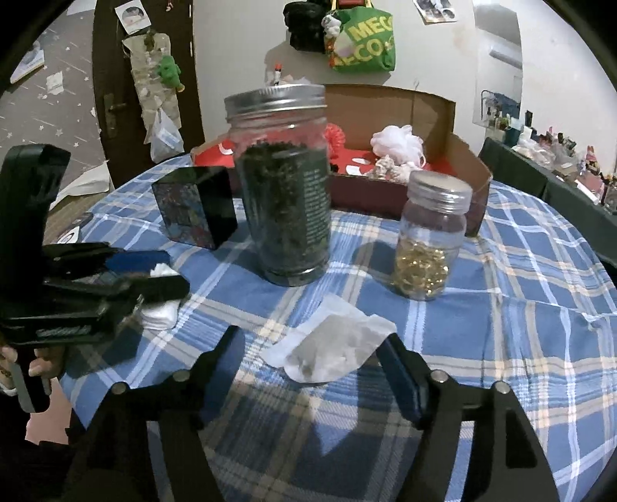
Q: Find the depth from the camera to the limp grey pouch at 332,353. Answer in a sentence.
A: From where the picture was taken, the limp grey pouch at 332,353 is about 109 millimetres away.
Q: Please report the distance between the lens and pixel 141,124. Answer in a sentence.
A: Relative to the camera, pixel 141,124 sits at a depth of 909 millimetres.
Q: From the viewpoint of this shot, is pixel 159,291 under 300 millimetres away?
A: yes
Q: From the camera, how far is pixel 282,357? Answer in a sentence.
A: From the viewpoint of this photo, pixel 282,357 is 124 millimetres away.
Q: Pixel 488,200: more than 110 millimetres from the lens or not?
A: yes
